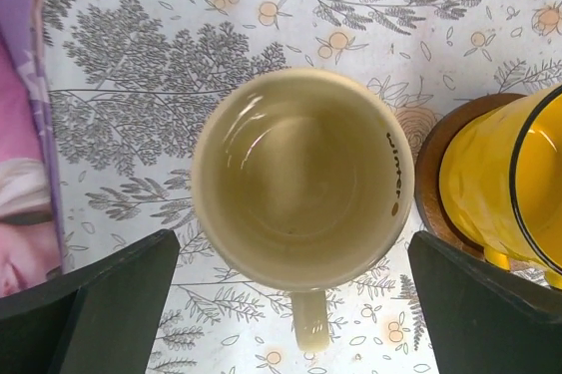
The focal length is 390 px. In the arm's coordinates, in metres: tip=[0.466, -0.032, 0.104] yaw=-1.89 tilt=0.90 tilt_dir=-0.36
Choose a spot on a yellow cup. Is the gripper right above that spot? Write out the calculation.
Yellow cup: pixel (529, 174)
Going straight down, the gripper lands at: (288, 224)
Error right in the image: about 0.143 m
Error up in the image: about 0.029 m
Image right, in the arm's axes = (cos(yaw), sin(yaw)) = (cos(-1.89), sin(-1.89)) = (-0.314, -0.949)
Image up, in the arm's axes = (-sin(yaw), cos(yaw)) = (0.949, -0.314)
Move = error right * image right + error up * image up = 0.143 * (-0.314, -0.949) + 0.029 * (0.949, -0.314) = (-0.017, -0.145) m
New position = tip + move = (0.466, -0.032) + (-0.017, -0.145) = (0.449, -0.177) m
Distance to move = sqrt((-0.017)^2 + (-0.145)^2) = 0.146 m
Lined up (within 0.02 m)? 0.146 >= 0.02, so no
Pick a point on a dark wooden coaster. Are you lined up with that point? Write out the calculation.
Dark wooden coaster: pixel (433, 214)
Going straight down, the gripper lands at: (288, 224)
Error right in the image: about 0.088 m
Error up in the image: about 0.005 m
Image right, in the arm's axes = (cos(yaw), sin(yaw)) = (cos(-1.89), sin(-1.89)) = (-0.314, -0.949)
Image up, in the arm's axes = (-sin(yaw), cos(yaw)) = (0.949, -0.314)
Move = error right * image right + error up * image up = 0.088 * (-0.314, -0.949) + 0.005 * (0.949, -0.314) = (-0.023, -0.085) m
New position = tip + move = (0.466, -0.032) + (-0.023, -0.085) = (0.443, -0.117) m
Distance to move = sqrt((-0.023)^2 + (-0.085)^2) = 0.088 m
Lined up (within 0.02 m)? 0.088 >= 0.02, so no
